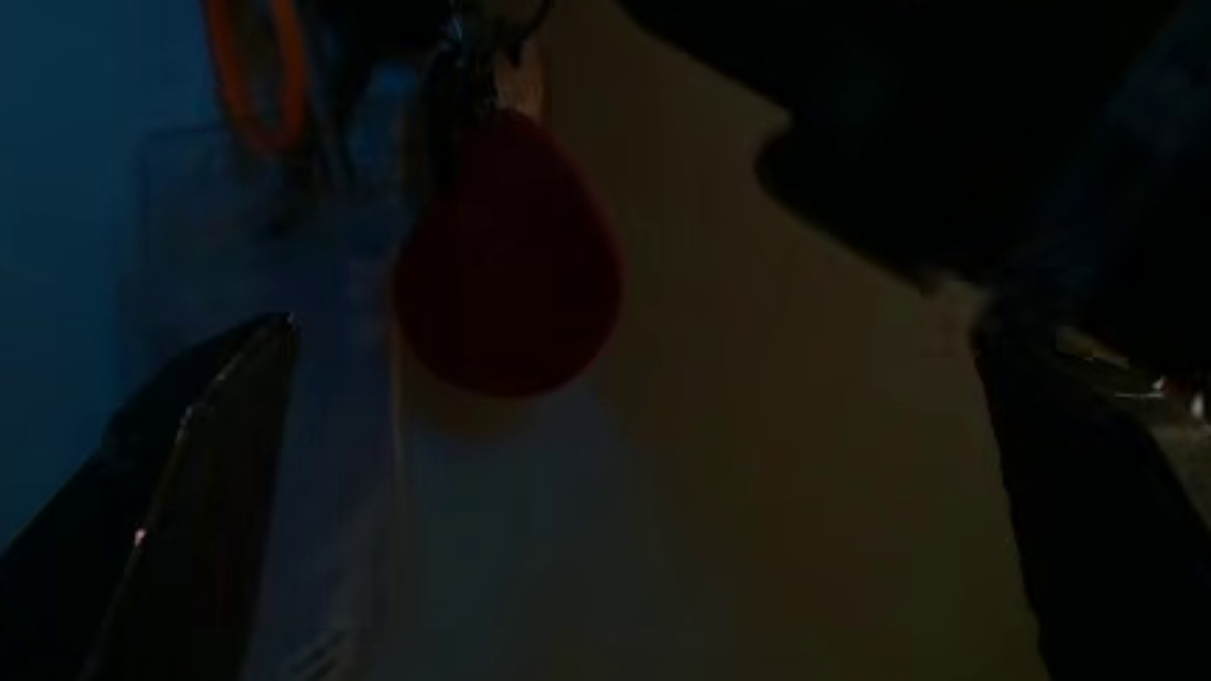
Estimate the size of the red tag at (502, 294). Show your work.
Actual span ≈ 4.2 cm
Edge pixels: (448, 385), (577, 170)
Span in the image = √((577 - 448)² + (385 - 170)²) = 251 px
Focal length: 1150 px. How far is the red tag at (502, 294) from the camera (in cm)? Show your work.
Depth = focal length · actual span / span in the image = 1150 · 4.2 / 251 = 19.2 cm
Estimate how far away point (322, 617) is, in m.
0.187
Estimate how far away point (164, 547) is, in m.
0.077
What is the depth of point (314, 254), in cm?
17.4
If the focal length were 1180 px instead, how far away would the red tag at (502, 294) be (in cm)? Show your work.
Depth = focal length · actual span / span in the image = 1180 · 4.2 / 251 = 19.7 cm
